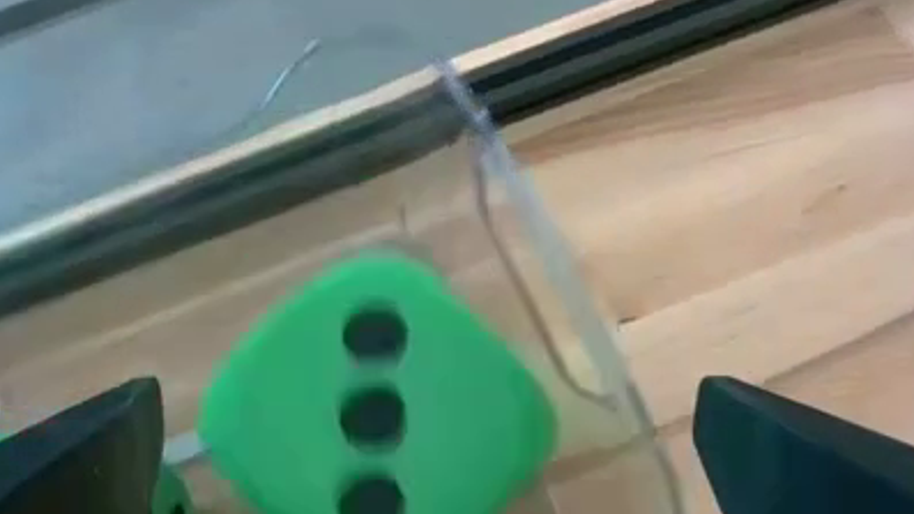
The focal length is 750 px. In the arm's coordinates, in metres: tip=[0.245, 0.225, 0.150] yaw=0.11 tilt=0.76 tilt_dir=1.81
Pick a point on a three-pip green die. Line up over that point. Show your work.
Three-pip green die: pixel (371, 427)
Spot straight below the gripper: (449, 474)
Gap right in the image: about -0.018 m
Gap up in the image: about 0.012 m
Image right, in the arm's axes = (cos(yaw), sin(yaw)) = (cos(0.11), sin(0.11)) = (0.994, 0.110)
Image up, in the arm's axes = (-sin(yaw), cos(yaw)) = (-0.110, 0.994)
Move = gap right * image right + gap up * image up = -0.018 * (0.994, 0.110) + 0.012 * (-0.110, 0.994) = (-0.019, 0.010) m
New position = tip + move = (0.245, 0.225) + (-0.019, 0.010) = (0.226, 0.235) m
Length of the move = sqrt((-0.019)^2 + 0.010^2) = 0.021 m
Lined up to begin with (within 0.02 m)? 0.021 >= 0.02, so no
